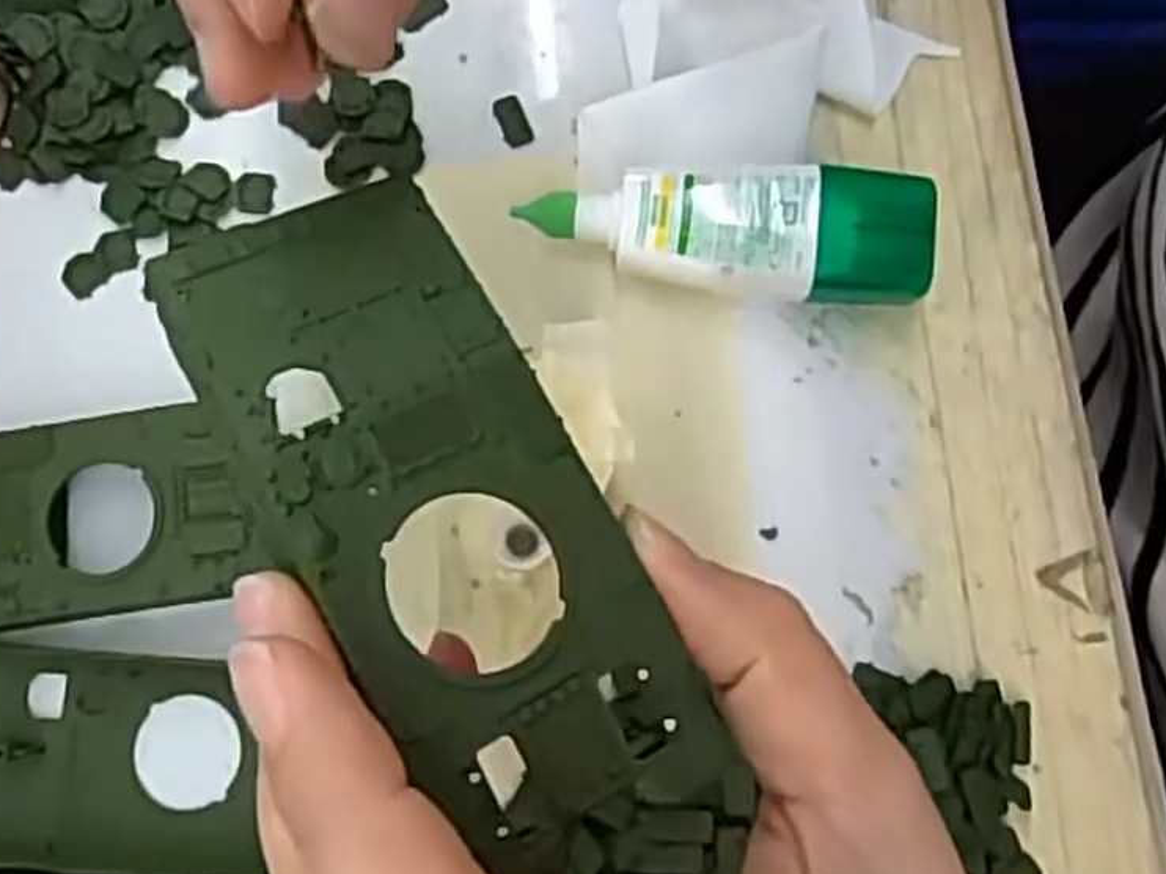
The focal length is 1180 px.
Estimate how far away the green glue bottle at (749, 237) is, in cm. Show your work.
Endpoints: (509, 212), (938, 212)
Real span ≈ 10.6 cm
Apparent span = 938 − 509 = 429 px
Distance = focal length × real span / apparent span = 1180 × 10.6 / 429 = 29.2 cm
